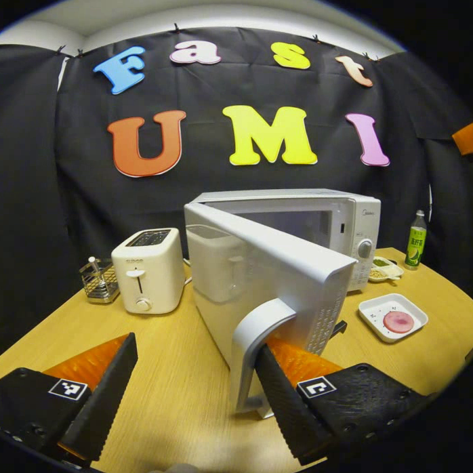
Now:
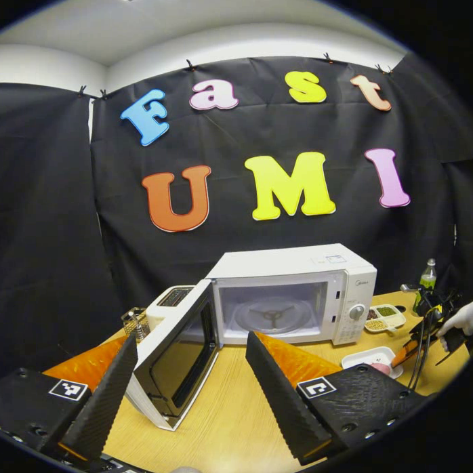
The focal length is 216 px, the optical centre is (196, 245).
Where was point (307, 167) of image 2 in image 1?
[288, 119]
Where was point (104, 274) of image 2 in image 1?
[58, 231]
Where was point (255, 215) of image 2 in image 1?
[233, 160]
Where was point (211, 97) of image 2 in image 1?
[193, 54]
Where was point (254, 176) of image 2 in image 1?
[232, 123]
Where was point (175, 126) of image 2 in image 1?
[151, 76]
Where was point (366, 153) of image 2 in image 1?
[347, 115]
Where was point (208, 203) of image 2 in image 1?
[181, 146]
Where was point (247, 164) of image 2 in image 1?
[226, 111]
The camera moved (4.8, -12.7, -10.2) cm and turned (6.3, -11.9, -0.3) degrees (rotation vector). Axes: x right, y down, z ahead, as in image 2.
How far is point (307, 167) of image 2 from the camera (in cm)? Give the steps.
Match in image 1: (288, 119)
Lens distortion: too large to triangulate
Depth: about 72.6 cm
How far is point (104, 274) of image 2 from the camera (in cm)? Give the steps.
Match in image 1: (58, 231)
Lens distortion: too large to triangulate
Depth: about 91.5 cm
